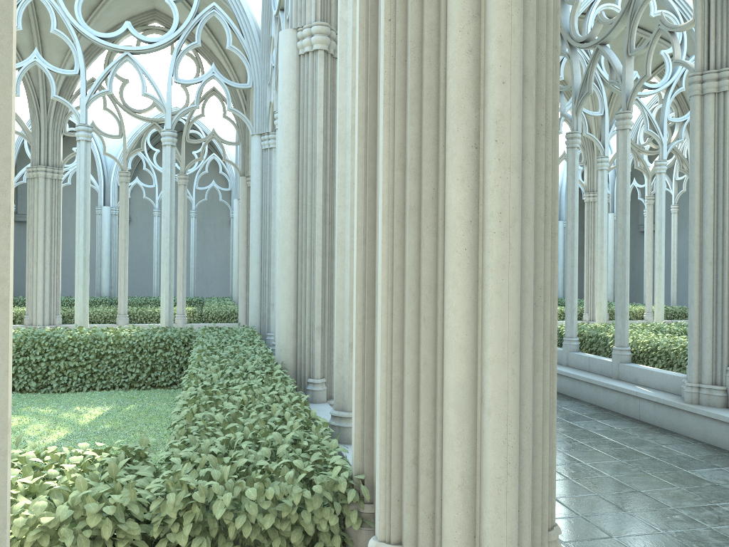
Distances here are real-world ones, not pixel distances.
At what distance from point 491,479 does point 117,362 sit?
806cm

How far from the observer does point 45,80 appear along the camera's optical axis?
539 inches

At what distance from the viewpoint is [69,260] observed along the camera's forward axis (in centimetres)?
2580

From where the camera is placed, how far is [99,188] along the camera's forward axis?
72.7 ft

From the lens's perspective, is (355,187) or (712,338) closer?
(355,187)

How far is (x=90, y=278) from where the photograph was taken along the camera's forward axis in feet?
85.3

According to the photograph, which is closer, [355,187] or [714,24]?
[355,187]

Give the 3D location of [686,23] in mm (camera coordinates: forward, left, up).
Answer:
(7706, -3932, 3046)

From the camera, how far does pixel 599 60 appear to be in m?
12.0

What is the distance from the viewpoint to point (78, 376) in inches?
355

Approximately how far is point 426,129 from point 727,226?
19.8 ft

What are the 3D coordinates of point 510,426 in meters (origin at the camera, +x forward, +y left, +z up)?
(2.06, -0.48, -0.50)

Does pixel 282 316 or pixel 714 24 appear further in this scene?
pixel 714 24

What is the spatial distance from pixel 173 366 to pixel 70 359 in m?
1.39

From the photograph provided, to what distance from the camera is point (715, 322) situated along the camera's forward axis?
6985 mm

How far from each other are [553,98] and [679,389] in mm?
6370

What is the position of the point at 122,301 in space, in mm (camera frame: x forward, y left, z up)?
(14317, 5481, -638)

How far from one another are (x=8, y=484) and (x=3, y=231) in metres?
0.80

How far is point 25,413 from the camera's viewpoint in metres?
7.51

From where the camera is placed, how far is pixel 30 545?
2.31 meters

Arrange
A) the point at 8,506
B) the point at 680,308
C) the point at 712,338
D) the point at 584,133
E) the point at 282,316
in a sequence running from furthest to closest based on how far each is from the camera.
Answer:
the point at 680,308 → the point at 584,133 → the point at 712,338 → the point at 282,316 → the point at 8,506

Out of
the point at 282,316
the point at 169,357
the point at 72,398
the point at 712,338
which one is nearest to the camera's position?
the point at 282,316

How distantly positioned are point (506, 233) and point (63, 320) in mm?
14475
